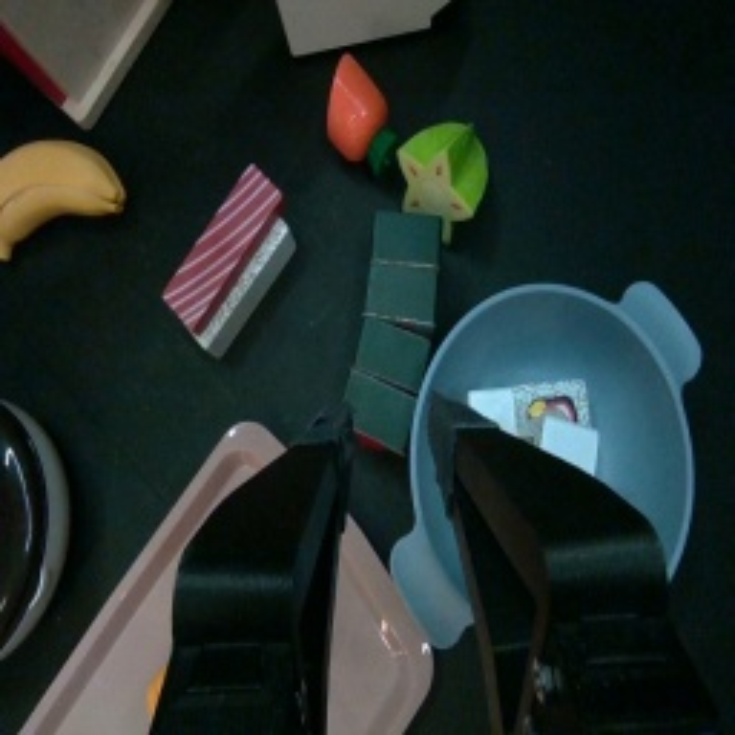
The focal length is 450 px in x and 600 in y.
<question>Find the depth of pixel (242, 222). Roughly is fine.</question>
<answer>Depth: 28 centimetres.</answer>
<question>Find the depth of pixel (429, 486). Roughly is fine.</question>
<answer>Depth: 25 centimetres.</answer>
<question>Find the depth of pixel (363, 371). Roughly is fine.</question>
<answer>Depth: 26 centimetres.</answer>
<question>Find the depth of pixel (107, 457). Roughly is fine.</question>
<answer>Depth: 30 centimetres.</answer>
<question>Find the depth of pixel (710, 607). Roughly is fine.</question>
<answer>Depth: 26 centimetres.</answer>
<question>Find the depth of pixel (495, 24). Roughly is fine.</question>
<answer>Depth: 33 centimetres.</answer>
